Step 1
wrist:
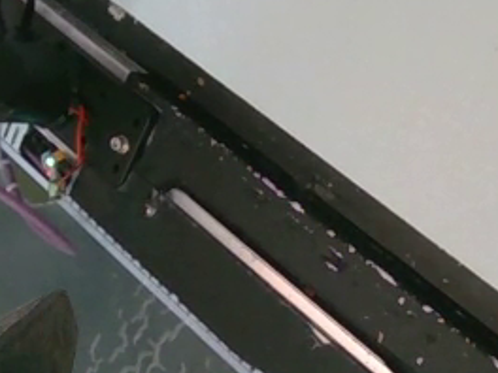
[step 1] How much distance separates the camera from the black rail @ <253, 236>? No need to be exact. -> 57 cm
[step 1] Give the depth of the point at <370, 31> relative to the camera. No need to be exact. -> 51 cm
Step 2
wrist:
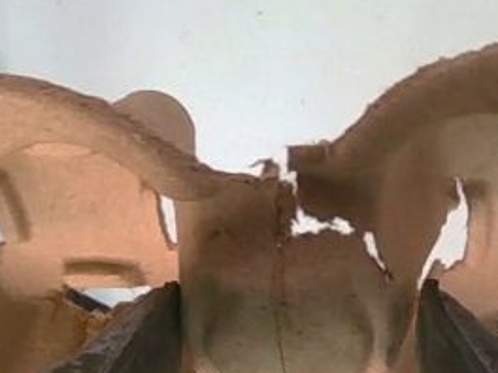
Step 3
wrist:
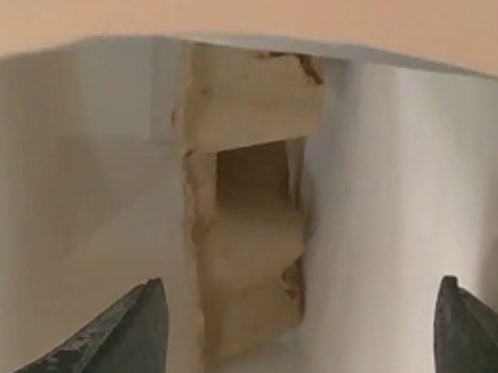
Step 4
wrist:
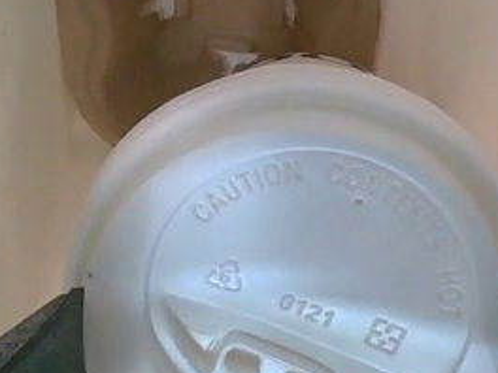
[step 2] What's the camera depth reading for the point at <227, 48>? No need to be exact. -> 48 cm
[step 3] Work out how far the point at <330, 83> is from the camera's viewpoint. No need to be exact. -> 28 cm
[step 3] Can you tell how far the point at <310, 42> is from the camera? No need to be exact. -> 12 cm
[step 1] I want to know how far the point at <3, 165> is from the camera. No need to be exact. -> 71 cm
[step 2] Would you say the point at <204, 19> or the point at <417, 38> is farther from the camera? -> The point at <204, 19>
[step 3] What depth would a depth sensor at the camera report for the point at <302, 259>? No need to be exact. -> 34 cm
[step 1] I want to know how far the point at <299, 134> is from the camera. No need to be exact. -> 54 cm
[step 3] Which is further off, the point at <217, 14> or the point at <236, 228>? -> The point at <236, 228>
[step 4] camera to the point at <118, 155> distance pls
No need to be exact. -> 14 cm
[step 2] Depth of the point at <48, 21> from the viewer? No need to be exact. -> 55 cm
